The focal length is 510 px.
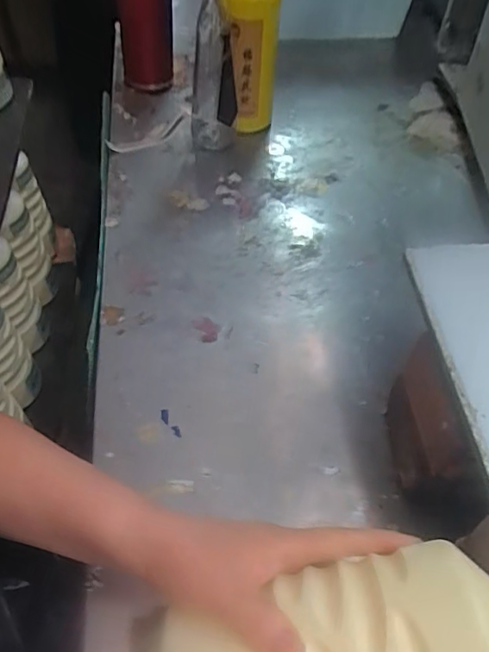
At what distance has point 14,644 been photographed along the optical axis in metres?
0.255

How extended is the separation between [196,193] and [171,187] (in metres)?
0.036

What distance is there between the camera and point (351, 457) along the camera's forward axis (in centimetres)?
48.2

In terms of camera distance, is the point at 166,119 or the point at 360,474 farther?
the point at 166,119

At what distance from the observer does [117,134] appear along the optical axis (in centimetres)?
83.4

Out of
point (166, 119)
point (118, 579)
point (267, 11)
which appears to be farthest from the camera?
point (166, 119)

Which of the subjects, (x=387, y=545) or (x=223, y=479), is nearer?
(x=387, y=545)

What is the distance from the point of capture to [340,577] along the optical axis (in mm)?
265

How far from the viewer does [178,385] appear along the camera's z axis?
52.4 cm

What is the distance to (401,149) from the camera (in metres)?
0.880

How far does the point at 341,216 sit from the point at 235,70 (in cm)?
24.1

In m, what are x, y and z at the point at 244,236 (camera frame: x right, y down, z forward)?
(-0.004, -0.095, 0.695)

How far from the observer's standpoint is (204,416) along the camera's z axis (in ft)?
1.639

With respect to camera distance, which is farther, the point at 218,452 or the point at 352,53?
the point at 352,53

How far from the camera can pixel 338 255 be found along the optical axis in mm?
688

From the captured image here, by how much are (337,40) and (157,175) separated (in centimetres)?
45.3

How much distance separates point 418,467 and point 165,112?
692 millimetres

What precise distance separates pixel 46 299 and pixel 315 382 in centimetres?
59.9

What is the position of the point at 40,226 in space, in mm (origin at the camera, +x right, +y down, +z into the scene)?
(-361, -153, 952)

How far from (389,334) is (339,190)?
0.278 meters

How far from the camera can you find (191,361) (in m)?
0.553

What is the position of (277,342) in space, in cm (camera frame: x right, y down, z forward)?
(3.3, 2.9, 57.8)

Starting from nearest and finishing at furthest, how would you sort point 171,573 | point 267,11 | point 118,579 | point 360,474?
1. point 171,573
2. point 118,579
3. point 360,474
4. point 267,11
